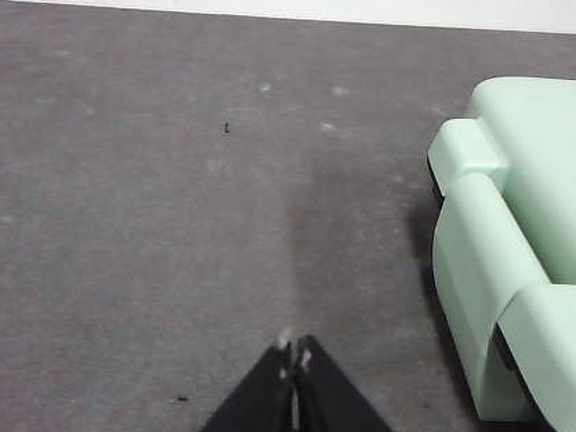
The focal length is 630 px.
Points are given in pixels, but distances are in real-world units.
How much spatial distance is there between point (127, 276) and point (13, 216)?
86 mm

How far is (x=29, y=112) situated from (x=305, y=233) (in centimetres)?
23.7

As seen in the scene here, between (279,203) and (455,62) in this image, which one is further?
(455,62)

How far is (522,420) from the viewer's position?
252mm

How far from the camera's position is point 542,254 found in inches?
9.17

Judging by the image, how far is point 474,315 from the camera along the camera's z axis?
24.3cm

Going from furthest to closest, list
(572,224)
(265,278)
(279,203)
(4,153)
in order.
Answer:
1. (4,153)
2. (279,203)
3. (265,278)
4. (572,224)

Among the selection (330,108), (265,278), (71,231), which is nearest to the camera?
(265,278)

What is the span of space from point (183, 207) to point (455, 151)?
0.535 feet

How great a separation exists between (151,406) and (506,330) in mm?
140

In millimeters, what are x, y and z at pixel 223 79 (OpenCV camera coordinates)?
(-55, -117, 534)

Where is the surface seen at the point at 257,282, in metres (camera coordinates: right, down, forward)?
(-0.015, 0.034, 0.320)

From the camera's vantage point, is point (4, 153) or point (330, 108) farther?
point (330, 108)

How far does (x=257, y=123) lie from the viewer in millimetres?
467

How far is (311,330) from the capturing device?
0.966ft

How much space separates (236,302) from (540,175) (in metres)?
0.150

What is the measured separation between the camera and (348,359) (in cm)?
28.1

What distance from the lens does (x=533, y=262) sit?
225 millimetres

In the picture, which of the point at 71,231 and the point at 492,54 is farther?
the point at 492,54

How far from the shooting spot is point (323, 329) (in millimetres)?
296

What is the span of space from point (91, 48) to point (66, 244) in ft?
0.970

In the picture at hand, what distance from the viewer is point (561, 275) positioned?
219mm

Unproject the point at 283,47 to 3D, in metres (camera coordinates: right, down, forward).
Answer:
(-0.004, -0.164, 0.608)
